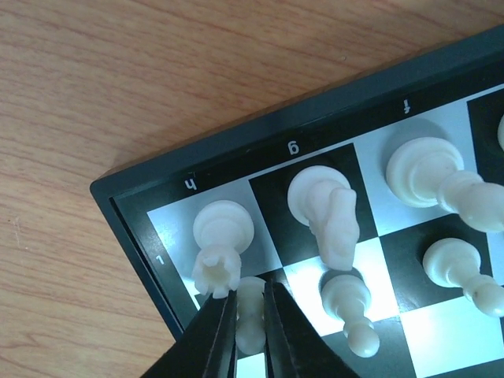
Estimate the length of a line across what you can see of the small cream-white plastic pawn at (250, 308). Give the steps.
Real span ≈ 2.3 cm
Edges: (250, 276), (250, 354)
Apparent span = 354 - 276 = 78 px
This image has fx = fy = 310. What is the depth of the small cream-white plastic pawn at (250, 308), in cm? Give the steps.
Depth = focal length · real span / apparent span = 310 · 2.3 / 78 = 9.1 cm
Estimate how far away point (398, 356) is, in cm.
11.0
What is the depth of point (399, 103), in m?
0.083
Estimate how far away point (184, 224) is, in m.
0.095
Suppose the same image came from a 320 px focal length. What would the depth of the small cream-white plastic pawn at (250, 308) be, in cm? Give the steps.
Depth = focal length · real span / apparent span = 320 · 2.3 / 78 = 9.4 cm
